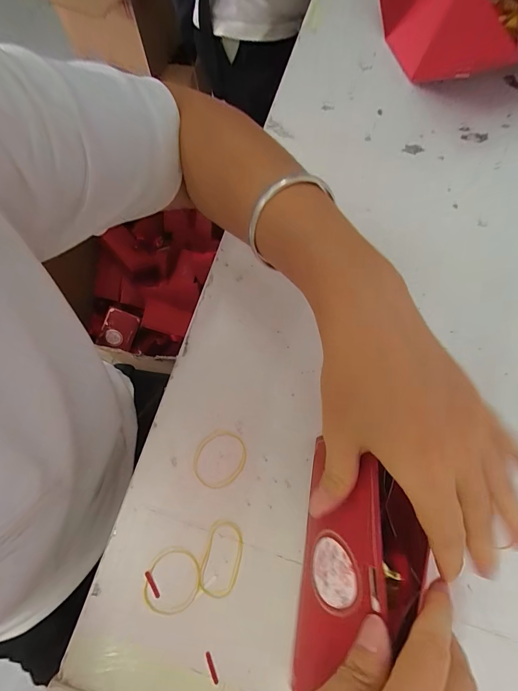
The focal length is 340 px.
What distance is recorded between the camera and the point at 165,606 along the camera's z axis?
0.223 m

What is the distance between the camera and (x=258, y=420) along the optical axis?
0.265 metres

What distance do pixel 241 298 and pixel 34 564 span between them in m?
0.263

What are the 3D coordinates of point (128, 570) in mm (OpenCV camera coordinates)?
(-93, 162, 231)

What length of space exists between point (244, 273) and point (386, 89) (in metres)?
0.268

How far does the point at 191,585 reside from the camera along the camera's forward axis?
0.226 m

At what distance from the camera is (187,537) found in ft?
0.779

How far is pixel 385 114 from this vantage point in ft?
1.255

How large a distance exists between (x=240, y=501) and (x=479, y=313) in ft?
0.857

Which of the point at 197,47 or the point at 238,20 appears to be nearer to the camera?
the point at 238,20

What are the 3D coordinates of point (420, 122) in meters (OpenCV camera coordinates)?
(0.162, -0.219, 0.354)

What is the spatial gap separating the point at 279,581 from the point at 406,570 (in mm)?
92

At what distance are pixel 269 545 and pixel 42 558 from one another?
18.0cm

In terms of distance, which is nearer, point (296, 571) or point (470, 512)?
point (470, 512)

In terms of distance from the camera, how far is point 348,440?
0.517 ft

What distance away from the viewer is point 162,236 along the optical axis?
113.4 centimetres

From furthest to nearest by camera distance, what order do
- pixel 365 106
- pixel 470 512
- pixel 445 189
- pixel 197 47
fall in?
pixel 197 47 → pixel 365 106 → pixel 445 189 → pixel 470 512

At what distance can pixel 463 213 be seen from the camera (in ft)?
1.048

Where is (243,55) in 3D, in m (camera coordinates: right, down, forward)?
(-0.029, -0.566, 0.728)

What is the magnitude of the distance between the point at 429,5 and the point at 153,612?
2.032 ft

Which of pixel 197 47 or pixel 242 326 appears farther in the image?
pixel 197 47

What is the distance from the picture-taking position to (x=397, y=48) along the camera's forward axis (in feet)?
1.520

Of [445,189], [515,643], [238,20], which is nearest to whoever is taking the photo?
[515,643]
